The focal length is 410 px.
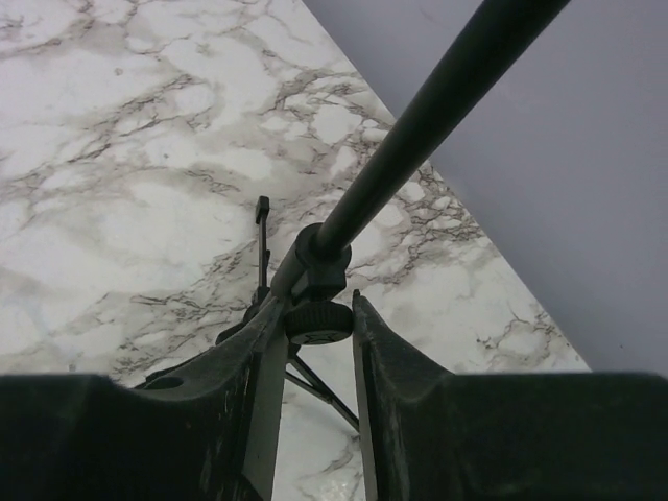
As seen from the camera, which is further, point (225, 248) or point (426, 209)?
point (426, 209)

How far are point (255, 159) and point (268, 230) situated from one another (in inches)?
2.55

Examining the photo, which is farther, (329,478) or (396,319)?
(396,319)

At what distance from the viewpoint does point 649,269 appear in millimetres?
342

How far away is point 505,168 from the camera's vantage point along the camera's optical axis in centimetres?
39.5

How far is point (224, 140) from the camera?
329 millimetres

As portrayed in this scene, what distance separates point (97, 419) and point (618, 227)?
1.331 feet

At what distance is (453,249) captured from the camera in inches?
14.64

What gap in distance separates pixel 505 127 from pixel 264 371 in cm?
36.2

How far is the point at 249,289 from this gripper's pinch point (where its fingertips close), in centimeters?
14.6

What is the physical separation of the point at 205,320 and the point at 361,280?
121mm

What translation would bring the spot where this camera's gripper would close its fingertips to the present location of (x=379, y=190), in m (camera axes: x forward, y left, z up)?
(-0.038, -0.018, 0.036)

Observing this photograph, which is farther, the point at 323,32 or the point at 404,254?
the point at 323,32

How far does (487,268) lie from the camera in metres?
0.378

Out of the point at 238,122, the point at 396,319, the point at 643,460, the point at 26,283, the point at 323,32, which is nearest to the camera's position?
the point at 643,460

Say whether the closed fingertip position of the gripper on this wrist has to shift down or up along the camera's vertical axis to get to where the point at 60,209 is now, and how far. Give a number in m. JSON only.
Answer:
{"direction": "up", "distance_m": 0.047}

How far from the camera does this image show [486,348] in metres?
0.339

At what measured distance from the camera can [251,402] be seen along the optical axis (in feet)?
0.270

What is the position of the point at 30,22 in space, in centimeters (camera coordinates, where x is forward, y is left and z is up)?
(31.0, 23.3, 17.6)

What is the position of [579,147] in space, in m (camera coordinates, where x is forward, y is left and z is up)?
(0.341, -0.204, 0.088)

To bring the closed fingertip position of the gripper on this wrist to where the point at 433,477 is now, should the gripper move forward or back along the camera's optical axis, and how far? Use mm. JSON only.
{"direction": "back", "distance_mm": 109}

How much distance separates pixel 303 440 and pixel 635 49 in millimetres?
352

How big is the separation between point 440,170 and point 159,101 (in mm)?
283

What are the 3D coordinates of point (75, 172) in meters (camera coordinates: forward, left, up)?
(0.273, 0.176, 0.054)

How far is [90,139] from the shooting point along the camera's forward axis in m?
0.287

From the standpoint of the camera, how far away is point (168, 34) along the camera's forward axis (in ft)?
1.163

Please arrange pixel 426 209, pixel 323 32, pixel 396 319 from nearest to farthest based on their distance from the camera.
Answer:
pixel 396 319 → pixel 426 209 → pixel 323 32
